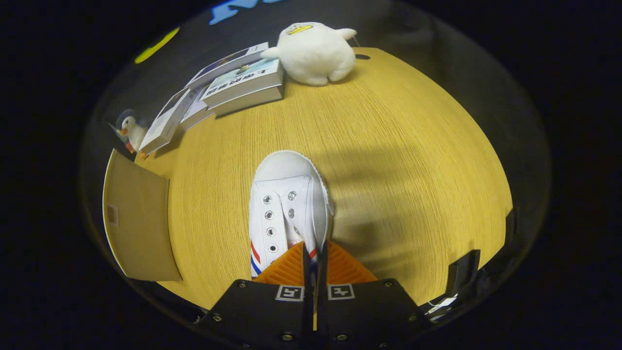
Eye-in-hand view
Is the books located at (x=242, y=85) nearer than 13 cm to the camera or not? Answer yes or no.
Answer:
No.
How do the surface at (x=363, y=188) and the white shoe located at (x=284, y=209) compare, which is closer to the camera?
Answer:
white shoe located at (x=284, y=209)
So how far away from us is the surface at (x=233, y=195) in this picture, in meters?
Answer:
0.212
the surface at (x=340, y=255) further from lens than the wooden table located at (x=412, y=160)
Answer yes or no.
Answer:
No.
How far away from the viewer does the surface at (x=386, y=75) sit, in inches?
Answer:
10.0
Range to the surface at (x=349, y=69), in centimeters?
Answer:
23.0
